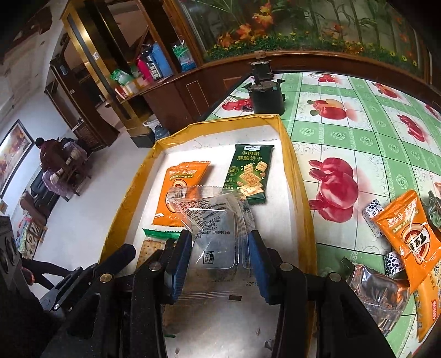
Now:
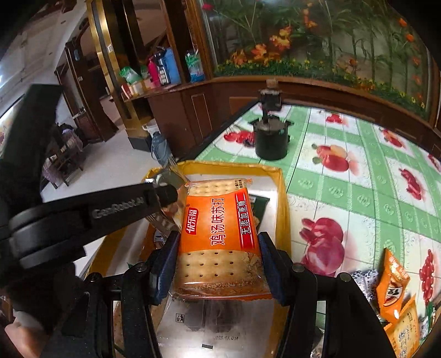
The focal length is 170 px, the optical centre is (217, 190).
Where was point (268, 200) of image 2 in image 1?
[272, 146]
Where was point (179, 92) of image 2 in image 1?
[173, 83]
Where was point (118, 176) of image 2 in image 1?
[127, 176]
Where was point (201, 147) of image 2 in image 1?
[202, 119]
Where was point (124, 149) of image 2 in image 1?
[129, 150]
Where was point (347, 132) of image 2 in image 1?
[341, 88]
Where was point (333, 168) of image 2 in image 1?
[332, 117]
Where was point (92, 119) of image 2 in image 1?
[91, 128]
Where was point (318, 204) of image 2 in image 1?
[322, 147]
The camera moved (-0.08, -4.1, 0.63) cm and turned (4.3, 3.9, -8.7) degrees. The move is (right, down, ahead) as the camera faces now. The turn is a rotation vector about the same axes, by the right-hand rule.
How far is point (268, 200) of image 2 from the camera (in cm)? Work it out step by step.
Same point in image 1: (272, 146)
Lens distortion: small
With the camera's turn undone = (272, 146) rotated by (-4.3, -3.9, 8.7) degrees = (264, 168)
Shift in y = 168 − 200 = -32 px
Pixels from centre = 168 − 190 = -22 px
Depth = (focal length × move down − pixels from centre × move ahead) / shift = (170 × (-4.1) − (-22) × 0.63) / (-32) = (-697 − (-13.86)) / (-32) = -683.14 / (-32) = 21.3 cm
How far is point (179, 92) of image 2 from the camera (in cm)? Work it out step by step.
Same point in image 1: (173, 83)
Lens distortion: too large to triangulate
Depth by eye ≈ 112.8 cm
